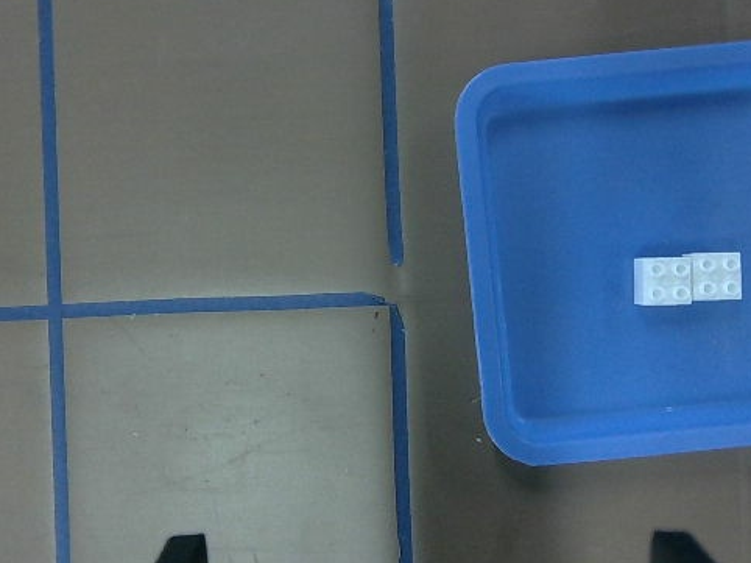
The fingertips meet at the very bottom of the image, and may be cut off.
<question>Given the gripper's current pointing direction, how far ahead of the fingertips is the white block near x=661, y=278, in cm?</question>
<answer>About 33.2 cm</answer>
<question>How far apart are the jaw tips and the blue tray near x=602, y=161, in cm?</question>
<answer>About 40.2 cm</answer>
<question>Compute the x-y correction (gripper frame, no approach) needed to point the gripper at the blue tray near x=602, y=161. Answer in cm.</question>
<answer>14.3 cm to the right and 10.2 cm up</answer>
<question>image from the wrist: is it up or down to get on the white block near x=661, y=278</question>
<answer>Up</answer>
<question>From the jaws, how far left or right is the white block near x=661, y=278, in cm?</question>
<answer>17.7 cm to the right</answer>
